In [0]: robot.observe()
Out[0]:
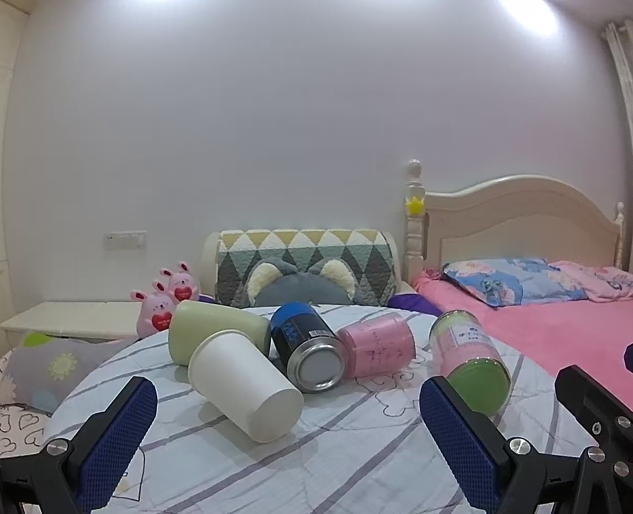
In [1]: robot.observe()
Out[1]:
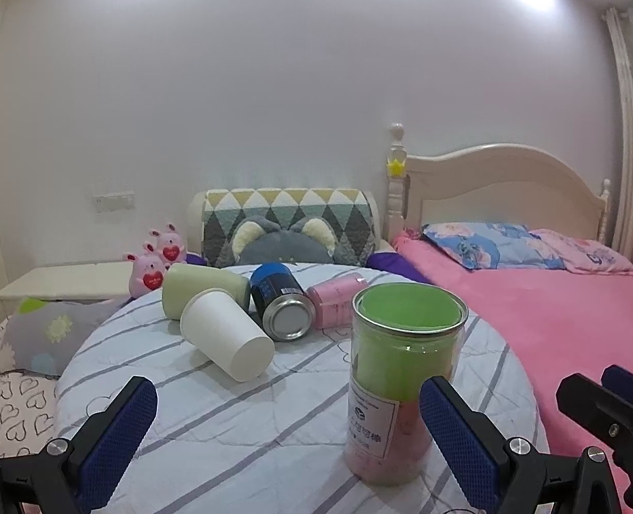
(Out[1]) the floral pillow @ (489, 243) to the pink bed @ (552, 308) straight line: 45.6 cm.
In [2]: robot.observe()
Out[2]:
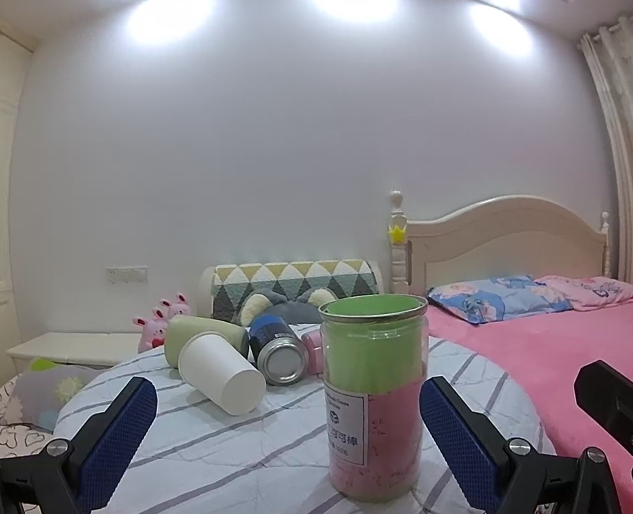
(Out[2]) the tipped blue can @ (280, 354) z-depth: 35.4 cm.
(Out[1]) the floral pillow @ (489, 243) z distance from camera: 117.3 cm.
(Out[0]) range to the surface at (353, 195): 130.9 cm.
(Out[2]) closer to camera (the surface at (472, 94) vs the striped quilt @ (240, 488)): The striped quilt @ (240, 488).
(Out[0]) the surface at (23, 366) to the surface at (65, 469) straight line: 121.8 cm.
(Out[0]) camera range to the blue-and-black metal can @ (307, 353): 28.4 cm.
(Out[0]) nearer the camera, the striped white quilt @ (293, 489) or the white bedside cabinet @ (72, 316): The striped white quilt.
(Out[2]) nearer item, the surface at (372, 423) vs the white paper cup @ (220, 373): The surface at (372, 423).
